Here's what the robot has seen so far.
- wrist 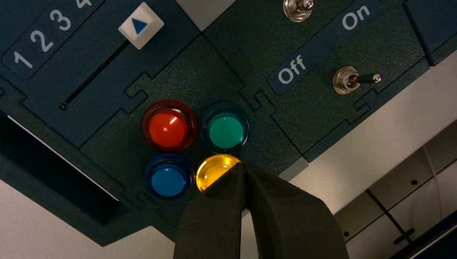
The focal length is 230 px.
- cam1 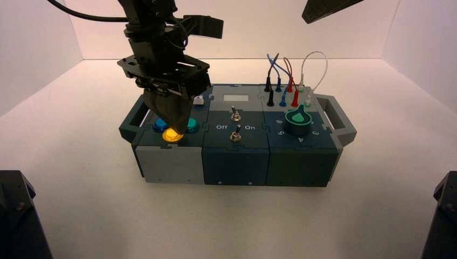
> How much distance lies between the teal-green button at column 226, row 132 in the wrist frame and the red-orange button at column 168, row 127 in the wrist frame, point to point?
Approximately 3.3 centimeters
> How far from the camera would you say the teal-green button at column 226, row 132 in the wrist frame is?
Approximately 13.7 centimeters
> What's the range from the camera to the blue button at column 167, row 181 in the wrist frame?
Approximately 14.3 centimeters
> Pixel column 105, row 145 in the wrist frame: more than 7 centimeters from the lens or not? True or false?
True
